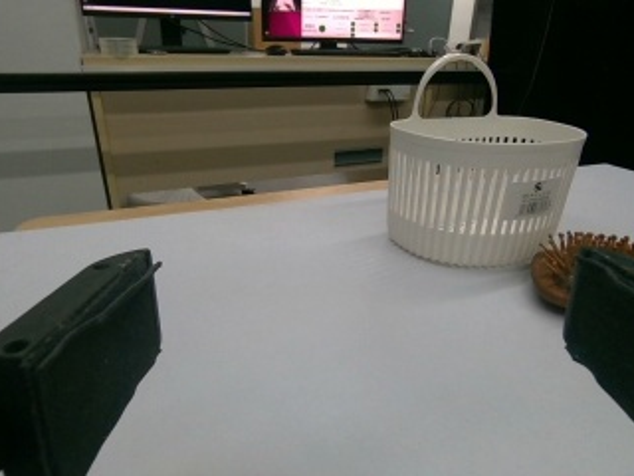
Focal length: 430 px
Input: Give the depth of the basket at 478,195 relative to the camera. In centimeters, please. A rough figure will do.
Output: Around 31 centimeters.
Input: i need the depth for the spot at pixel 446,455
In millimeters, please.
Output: Close to 185 millimeters.
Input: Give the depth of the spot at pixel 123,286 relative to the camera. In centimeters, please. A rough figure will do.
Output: Roughly 8 centimeters.
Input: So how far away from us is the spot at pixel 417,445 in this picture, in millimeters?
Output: 189 millimeters from the camera.
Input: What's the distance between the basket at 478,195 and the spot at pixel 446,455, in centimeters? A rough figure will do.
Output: Around 19 centimeters.
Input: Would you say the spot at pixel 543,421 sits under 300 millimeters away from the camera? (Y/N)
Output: Y
